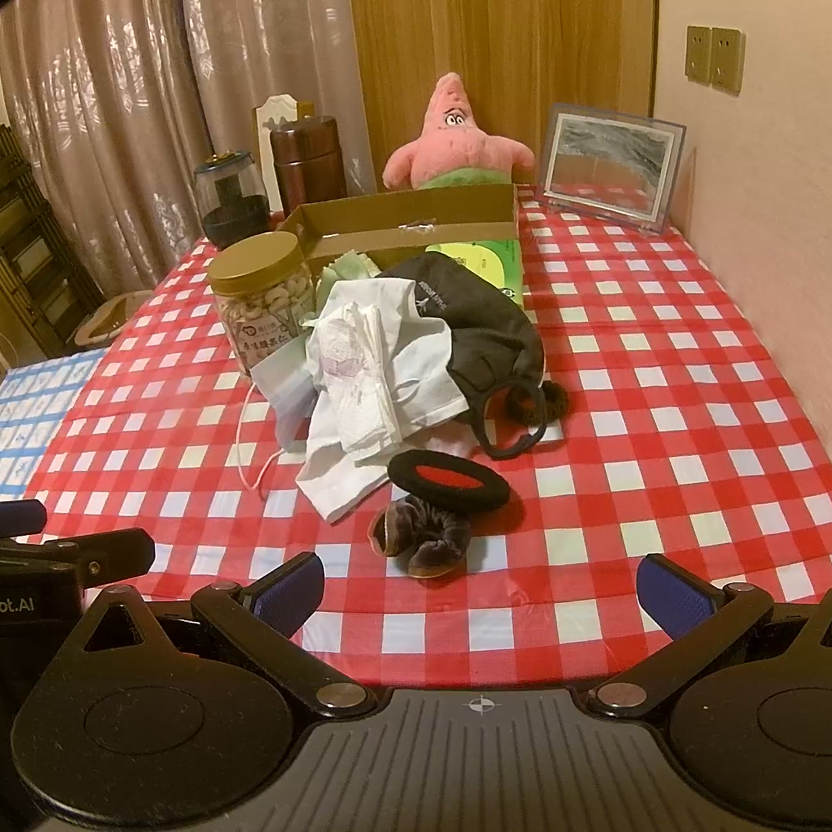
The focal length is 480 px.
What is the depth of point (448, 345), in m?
0.351
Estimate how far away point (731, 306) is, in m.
0.501
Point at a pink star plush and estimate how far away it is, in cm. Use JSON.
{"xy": [454, 141], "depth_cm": 60.6}
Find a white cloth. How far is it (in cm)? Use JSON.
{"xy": [380, 378], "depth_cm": 35.2}
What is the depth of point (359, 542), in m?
0.328
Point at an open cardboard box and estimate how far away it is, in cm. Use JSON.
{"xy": [406, 221], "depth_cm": 66.5}
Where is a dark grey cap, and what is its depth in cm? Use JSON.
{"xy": [482, 320], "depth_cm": 36.7}
